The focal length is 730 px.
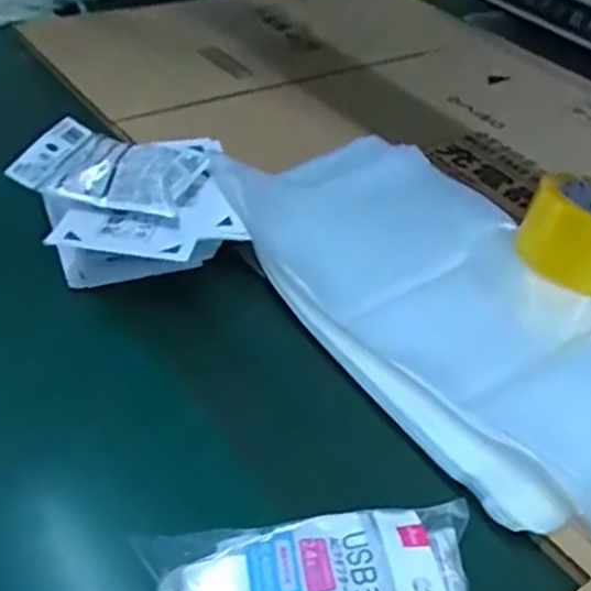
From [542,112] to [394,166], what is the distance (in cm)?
31.0

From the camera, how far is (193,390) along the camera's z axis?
2.287ft

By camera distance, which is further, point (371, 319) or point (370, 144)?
point (370, 144)

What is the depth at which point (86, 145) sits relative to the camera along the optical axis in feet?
2.066

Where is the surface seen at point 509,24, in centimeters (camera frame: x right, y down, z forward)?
(30.5, -38.2, 106.1)

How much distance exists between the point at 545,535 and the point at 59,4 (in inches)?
35.41

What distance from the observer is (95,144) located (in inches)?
24.82

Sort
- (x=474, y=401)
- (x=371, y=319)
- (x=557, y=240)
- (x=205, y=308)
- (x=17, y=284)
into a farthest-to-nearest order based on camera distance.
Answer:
(x=17, y=284)
(x=205, y=308)
(x=557, y=240)
(x=371, y=319)
(x=474, y=401)

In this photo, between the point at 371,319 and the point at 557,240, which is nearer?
the point at 371,319

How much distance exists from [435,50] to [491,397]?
0.567 metres

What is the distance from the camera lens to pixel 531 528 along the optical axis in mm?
402

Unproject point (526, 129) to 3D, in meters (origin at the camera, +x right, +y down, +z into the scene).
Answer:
(0.276, -0.196, 0.875)

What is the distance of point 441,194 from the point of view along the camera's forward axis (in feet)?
2.081

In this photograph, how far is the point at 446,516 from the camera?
383mm

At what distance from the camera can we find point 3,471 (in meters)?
0.935

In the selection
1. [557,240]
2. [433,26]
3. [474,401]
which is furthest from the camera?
[433,26]

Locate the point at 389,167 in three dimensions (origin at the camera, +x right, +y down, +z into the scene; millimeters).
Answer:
(84, -113, 657)

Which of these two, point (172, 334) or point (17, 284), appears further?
point (17, 284)

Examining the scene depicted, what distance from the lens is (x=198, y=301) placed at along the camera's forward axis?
24.59 inches

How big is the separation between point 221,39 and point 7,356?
470 mm

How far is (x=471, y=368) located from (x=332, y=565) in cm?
19.9

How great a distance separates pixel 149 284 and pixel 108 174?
0.092 meters

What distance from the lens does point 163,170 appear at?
0.584 metres
